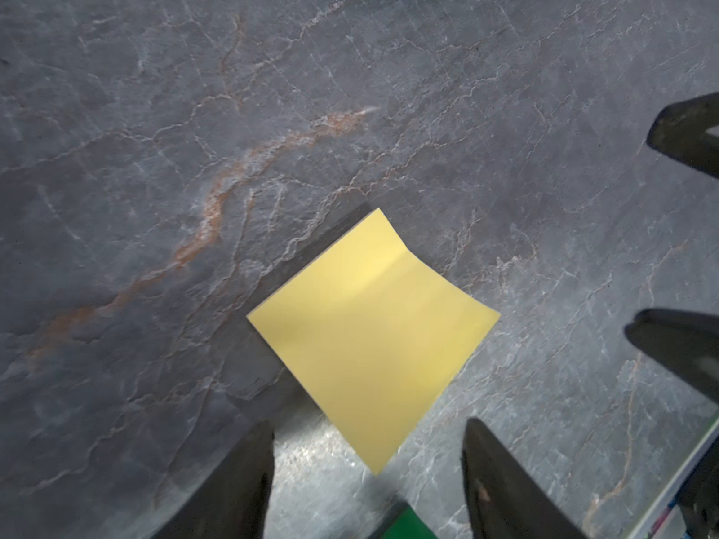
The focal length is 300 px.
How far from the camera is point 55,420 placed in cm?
10.7

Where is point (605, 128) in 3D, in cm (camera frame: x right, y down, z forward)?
(19.5, -10.5, 23.7)

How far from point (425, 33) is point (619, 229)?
19.9 cm

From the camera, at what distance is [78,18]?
0.386ft

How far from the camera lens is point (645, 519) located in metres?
0.218

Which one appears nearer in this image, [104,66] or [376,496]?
[104,66]

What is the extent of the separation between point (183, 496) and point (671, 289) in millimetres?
364

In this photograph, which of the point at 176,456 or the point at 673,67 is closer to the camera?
the point at 176,456

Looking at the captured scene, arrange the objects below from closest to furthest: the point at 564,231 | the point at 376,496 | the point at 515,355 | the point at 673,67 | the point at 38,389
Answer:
the point at 38,389 → the point at 376,496 → the point at 515,355 → the point at 564,231 → the point at 673,67

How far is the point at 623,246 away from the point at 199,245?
0.292 meters

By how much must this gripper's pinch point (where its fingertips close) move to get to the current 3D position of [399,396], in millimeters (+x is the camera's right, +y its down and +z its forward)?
(16, 2, 35)

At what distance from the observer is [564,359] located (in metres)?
0.200

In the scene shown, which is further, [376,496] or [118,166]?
[376,496]

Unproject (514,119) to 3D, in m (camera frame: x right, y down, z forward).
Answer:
(0.104, -0.094, 0.200)

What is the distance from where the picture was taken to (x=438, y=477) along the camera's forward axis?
0.160m

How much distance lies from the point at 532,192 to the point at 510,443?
148 millimetres

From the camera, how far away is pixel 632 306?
232 millimetres

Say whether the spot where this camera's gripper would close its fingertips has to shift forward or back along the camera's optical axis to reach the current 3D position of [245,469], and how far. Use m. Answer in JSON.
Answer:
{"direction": "back", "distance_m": 0.021}

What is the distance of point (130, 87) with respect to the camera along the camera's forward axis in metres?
0.122

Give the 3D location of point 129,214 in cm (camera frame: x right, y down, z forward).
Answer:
(-9.0, -2.0, 11.9)

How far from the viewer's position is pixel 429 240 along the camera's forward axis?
0.168 metres

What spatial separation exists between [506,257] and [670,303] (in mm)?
184

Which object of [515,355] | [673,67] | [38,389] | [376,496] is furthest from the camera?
[673,67]

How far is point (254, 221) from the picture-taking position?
0.136 metres

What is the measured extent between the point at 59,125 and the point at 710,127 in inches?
9.05

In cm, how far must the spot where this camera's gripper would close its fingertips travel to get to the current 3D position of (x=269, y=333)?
6.0

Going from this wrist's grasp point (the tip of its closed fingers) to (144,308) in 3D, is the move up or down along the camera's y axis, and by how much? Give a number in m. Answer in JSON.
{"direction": "up", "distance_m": 0.035}
